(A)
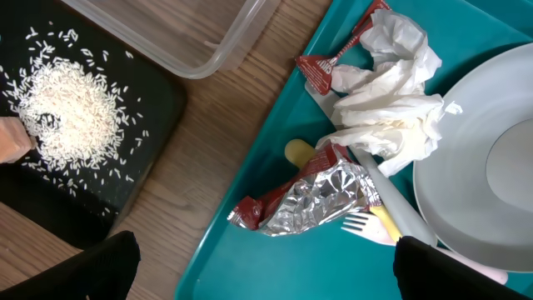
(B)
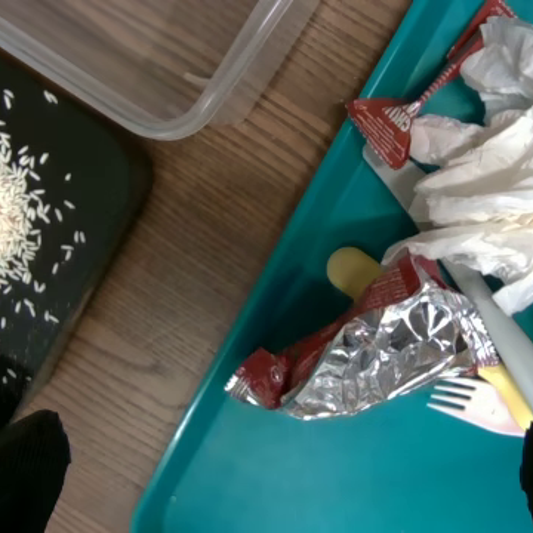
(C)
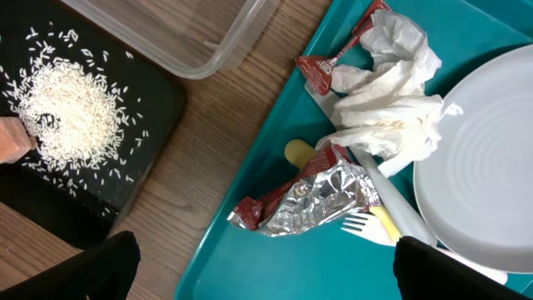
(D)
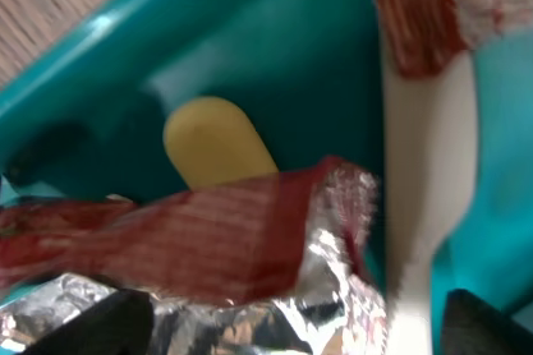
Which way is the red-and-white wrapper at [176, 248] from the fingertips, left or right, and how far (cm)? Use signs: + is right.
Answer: -2.7
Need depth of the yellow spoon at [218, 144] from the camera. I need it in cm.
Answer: 10.3
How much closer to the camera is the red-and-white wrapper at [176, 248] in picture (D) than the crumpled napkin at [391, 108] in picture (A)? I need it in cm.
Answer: 8.4
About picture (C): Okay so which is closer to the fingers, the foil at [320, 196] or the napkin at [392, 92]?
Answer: foil
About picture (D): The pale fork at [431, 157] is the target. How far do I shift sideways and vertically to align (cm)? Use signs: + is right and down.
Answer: 3.2, -2.9
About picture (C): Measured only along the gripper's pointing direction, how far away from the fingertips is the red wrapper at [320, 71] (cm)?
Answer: 14.0
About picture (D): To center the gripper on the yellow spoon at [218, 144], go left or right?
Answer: left
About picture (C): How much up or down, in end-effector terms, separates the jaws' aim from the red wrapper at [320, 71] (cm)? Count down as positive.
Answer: -3.6
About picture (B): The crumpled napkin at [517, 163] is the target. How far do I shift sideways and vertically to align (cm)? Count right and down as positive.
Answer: 8.7, -2.6
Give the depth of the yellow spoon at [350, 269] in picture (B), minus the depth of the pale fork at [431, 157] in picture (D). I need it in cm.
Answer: 14.6
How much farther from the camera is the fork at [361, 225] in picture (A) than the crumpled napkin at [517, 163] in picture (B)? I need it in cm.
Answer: 6.1
